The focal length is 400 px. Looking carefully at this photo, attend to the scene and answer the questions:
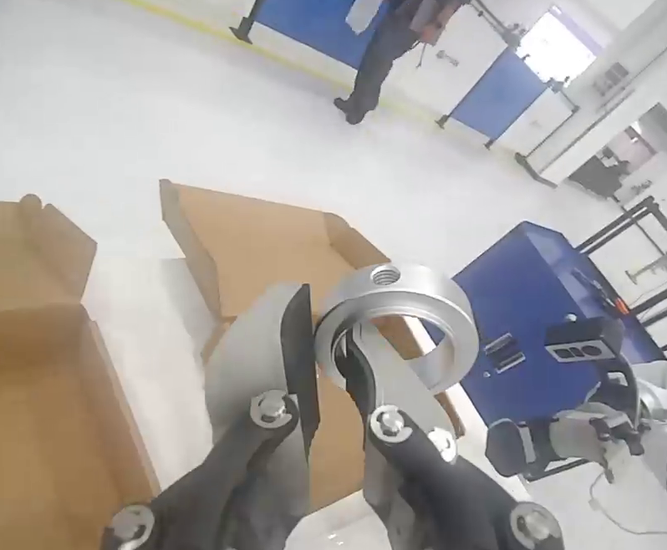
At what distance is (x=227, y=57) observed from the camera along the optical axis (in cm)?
279.8

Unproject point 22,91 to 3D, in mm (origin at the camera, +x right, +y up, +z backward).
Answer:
(-1175, 697, -1536)

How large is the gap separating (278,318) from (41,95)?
1.978 metres

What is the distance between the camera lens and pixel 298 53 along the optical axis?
3478 millimetres

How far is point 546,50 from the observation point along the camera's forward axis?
5088 millimetres

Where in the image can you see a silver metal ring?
[445,305]

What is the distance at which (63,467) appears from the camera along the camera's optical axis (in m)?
0.313

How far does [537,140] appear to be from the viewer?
5.626 m

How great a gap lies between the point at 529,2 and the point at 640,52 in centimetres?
143.1

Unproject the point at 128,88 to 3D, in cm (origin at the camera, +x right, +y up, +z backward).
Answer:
(-95.9, 87.1, -194.3)

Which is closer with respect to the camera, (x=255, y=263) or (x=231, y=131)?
(x=255, y=263)

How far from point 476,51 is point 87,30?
149.10 inches

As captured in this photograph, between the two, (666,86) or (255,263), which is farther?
(666,86)

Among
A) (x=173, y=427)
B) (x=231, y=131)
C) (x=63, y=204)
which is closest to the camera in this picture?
(x=173, y=427)

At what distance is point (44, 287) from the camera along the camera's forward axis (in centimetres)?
36.1

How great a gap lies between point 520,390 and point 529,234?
1.636ft

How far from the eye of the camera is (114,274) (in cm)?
46.6

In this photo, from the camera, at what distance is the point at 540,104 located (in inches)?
212.27
